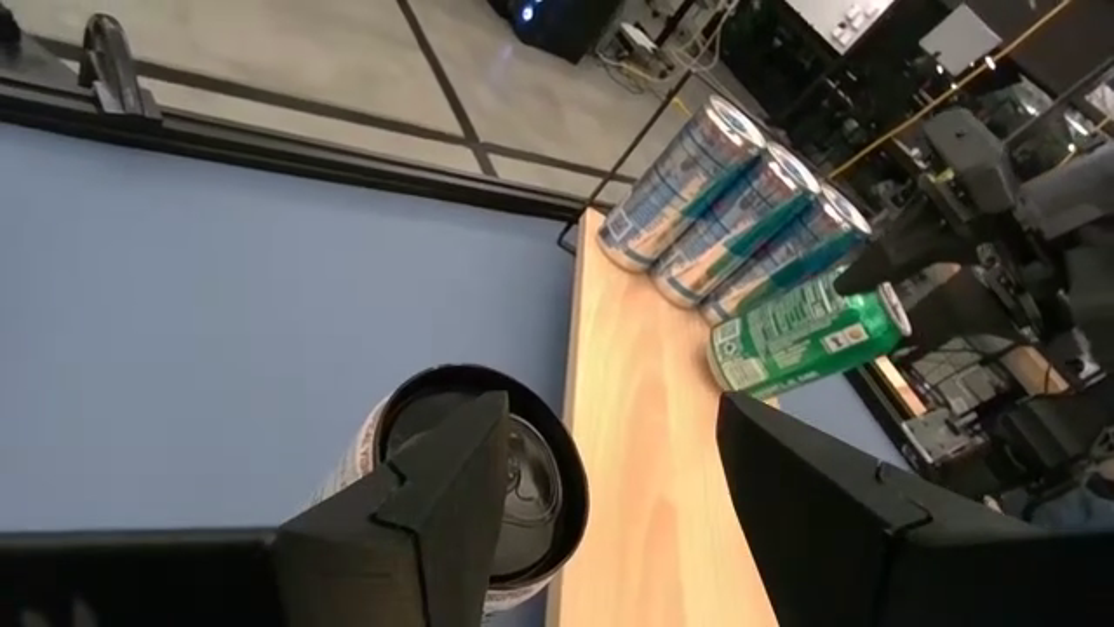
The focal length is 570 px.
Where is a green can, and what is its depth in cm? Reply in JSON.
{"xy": [810, 331], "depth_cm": 36.2}
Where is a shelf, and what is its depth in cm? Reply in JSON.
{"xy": [653, 434], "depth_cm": 35.7}
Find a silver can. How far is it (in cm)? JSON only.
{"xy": [543, 479], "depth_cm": 13.3}
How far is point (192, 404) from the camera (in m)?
0.236
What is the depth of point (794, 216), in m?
0.372
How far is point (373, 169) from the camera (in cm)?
38.9
